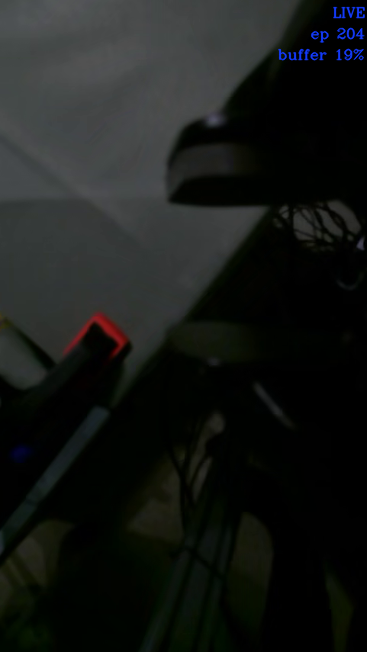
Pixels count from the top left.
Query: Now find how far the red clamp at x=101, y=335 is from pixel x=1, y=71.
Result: Looks like 0.188 metres.
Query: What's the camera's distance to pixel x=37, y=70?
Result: It's 0.257 metres away.
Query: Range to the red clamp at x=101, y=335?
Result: Maybe 0.271 metres.
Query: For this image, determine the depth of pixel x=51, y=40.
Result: Close to 0.250 metres.
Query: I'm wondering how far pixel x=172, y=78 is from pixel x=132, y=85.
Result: About 0.027 metres.
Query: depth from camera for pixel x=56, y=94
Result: Roughly 0.257 metres.
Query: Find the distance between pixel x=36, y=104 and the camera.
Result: 0.262 metres, roughly.
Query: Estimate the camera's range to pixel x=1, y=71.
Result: Depth: 0.263 metres.
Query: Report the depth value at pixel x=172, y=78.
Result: Estimated at 0.233 metres.
